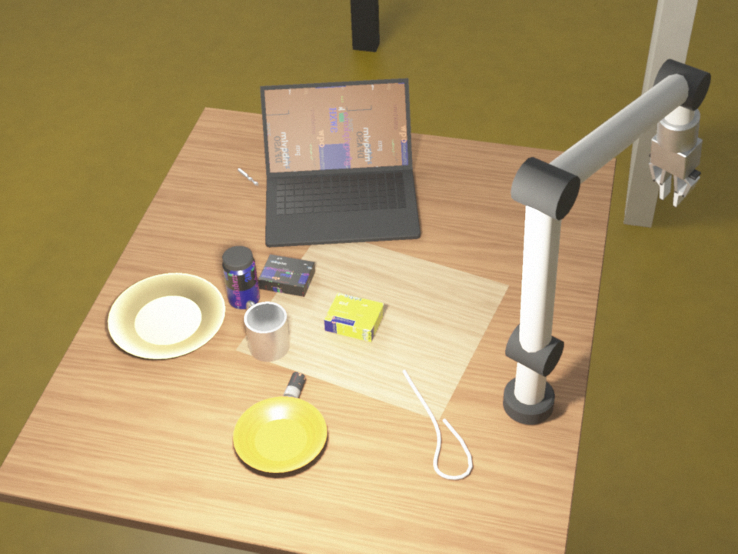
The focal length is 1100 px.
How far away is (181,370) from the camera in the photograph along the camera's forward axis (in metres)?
1.963

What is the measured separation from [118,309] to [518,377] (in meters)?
0.758

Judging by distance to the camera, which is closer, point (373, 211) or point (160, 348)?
point (160, 348)

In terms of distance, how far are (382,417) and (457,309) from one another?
284 millimetres

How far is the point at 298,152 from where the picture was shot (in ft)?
7.573

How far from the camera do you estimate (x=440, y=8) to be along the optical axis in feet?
14.836

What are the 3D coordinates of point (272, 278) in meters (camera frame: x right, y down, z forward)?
(-0.182, 0.004, 2.079)

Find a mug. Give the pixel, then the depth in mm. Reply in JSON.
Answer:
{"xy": [267, 322], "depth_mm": 2000}

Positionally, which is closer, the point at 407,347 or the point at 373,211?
the point at 407,347

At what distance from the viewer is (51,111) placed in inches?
161.45

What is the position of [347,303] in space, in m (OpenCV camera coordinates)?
(-0.040, 0.049, 2.024)

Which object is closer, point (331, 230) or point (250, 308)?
point (250, 308)

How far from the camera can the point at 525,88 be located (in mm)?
4112

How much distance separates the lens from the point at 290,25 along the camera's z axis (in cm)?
446.5

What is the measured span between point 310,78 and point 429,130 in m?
0.555

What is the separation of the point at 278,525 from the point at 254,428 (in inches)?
7.55

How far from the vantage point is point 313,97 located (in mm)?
2289

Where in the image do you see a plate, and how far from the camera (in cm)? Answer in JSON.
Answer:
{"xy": [166, 315], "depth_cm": 205.3}

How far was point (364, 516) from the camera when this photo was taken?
68.44 inches
